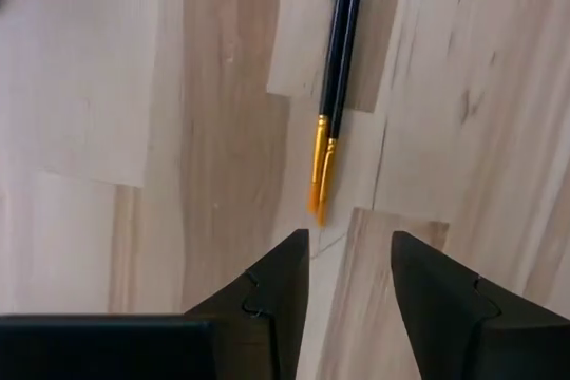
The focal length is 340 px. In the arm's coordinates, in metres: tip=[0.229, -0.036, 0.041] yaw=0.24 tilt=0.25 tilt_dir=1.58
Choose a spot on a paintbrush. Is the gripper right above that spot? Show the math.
Paintbrush: pixel (328, 117)
Going straight down, the gripper lands at: (338, 227)
Offset right in the picture ≈ -0.005 m
Offset up in the picture ≈ 0.047 m
Picture right, in the arm's axes = (cos(yaw), sin(yaw)) = (cos(0.24), sin(0.24)) = (0.971, 0.238)
Picture up, in the arm's axes = (-sin(yaw), cos(yaw)) = (-0.238, 0.971)
Move = offset right × picture right + offset up × picture up = -0.005 × (0.971, 0.238) + 0.047 × (-0.238, 0.971) = (-0.016, 0.044) m
New position = tip + move = (0.229, -0.036) + (-0.016, 0.044) = (0.213, 0.008) m
Distance to move = √((-0.016)² + 0.044²) = 0.047 m
Lined up (within 0.02 m)? 0.047 ≥ 0.02, so no
